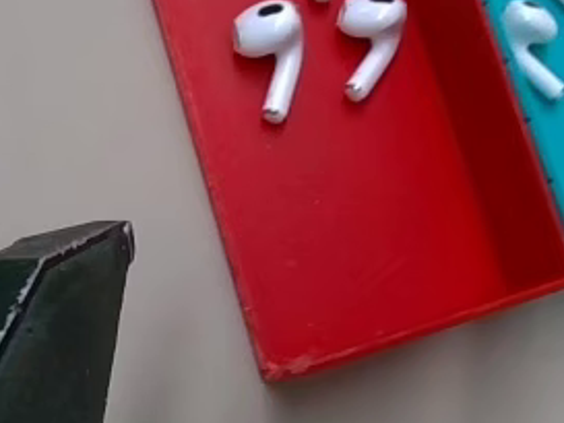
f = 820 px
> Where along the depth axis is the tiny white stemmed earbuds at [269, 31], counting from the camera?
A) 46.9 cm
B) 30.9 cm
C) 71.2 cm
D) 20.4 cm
D
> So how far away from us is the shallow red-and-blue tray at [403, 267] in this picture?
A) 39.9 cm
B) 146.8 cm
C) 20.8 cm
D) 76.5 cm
C
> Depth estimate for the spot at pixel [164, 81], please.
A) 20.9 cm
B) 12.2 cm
A
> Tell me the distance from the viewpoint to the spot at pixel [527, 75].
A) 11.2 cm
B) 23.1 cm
B
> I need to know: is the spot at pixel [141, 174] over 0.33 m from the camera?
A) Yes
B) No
B
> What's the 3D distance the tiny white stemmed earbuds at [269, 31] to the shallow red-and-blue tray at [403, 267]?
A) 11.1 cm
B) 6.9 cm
B
